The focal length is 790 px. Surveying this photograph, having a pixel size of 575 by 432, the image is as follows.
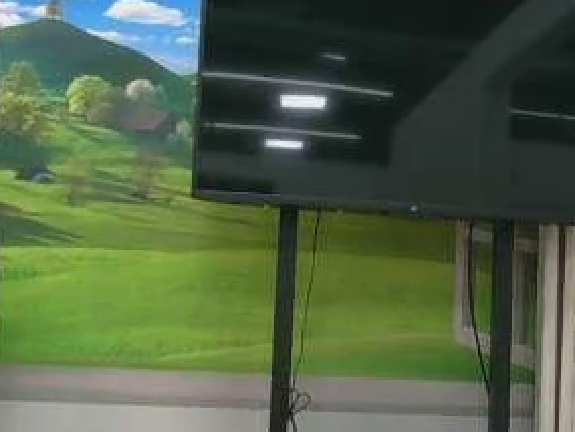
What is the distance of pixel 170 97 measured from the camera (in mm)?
1992

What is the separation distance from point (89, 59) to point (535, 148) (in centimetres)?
108.3

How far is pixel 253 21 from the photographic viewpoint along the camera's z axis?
1.747 metres

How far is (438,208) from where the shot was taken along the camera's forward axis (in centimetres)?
171.7

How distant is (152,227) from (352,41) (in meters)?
0.643

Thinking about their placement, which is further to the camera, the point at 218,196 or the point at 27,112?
the point at 27,112

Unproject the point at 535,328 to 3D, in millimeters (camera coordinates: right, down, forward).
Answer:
(608, 273, 1881)

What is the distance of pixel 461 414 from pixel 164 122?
101.8 cm

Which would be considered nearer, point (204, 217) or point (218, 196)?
point (218, 196)

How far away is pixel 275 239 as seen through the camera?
1938 mm

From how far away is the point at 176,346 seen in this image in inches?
74.38

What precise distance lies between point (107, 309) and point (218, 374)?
306 mm

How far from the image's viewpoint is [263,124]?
1716 mm

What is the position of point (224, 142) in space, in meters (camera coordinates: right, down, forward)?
(-0.128, -0.152, 1.706)

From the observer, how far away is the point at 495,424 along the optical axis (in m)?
1.777

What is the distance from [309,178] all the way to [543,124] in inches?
21.19

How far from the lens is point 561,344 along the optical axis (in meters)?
1.792

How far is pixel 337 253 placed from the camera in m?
1.936

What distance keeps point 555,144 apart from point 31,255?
1243mm

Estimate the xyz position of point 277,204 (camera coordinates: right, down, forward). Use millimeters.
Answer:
(-18, -21, 1690)
